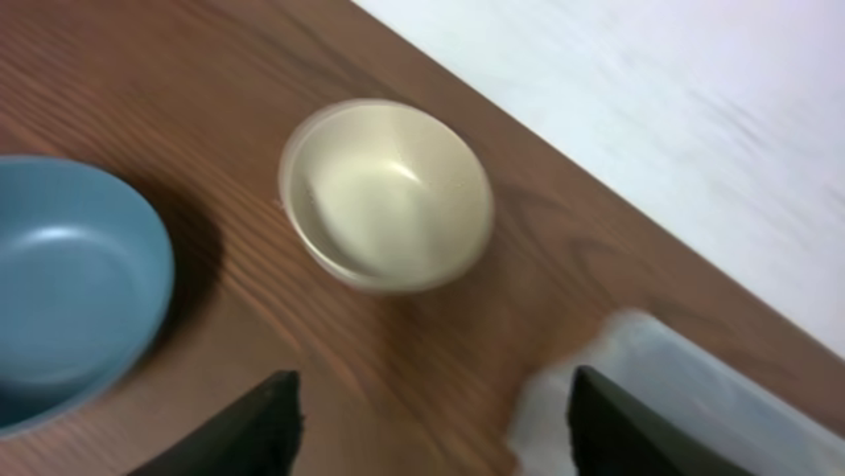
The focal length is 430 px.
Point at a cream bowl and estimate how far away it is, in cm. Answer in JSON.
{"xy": [384, 196], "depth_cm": 41.5}
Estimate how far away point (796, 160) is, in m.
0.37
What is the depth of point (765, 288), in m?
0.47
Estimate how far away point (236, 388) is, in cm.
31.0
